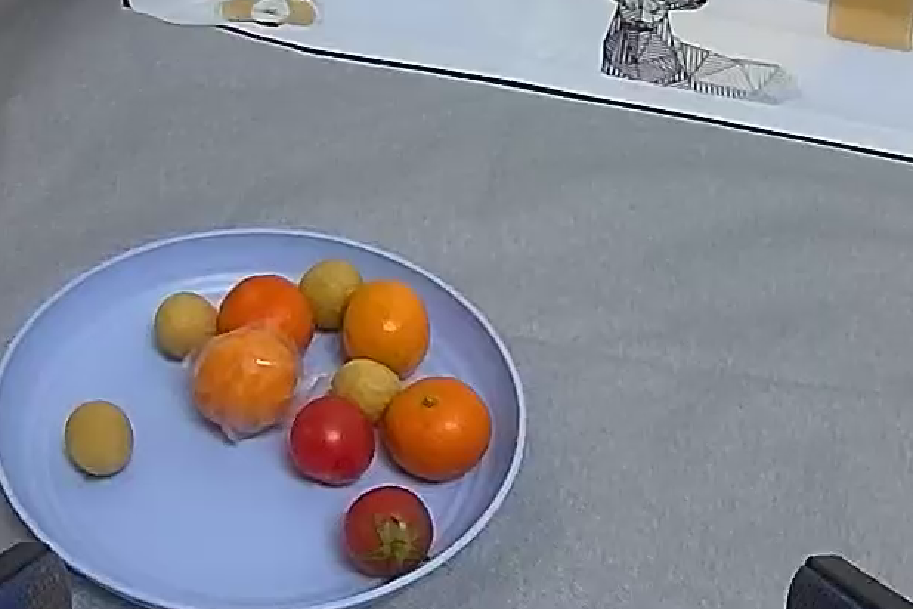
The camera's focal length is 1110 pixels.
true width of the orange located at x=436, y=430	0.04m
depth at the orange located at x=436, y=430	0.39m
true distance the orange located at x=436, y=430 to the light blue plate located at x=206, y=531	0.09m
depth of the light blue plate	0.37m
